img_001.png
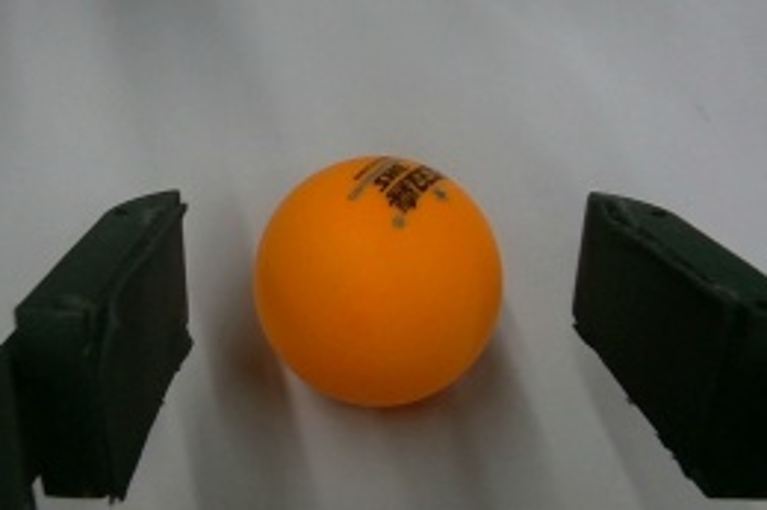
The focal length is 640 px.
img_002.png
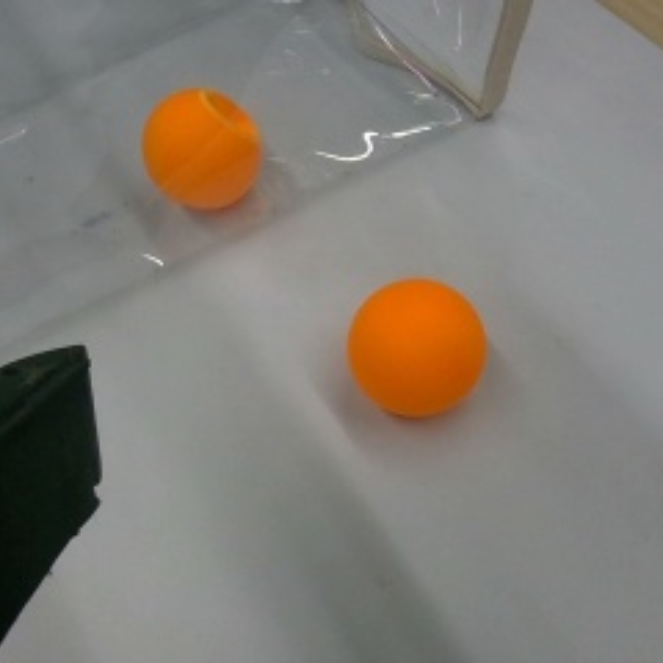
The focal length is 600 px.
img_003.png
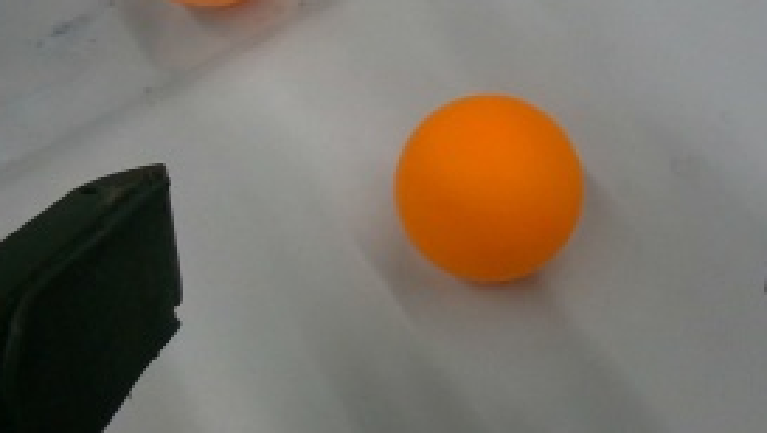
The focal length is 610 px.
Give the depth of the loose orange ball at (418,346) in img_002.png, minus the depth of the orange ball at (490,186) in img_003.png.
0.044 metres

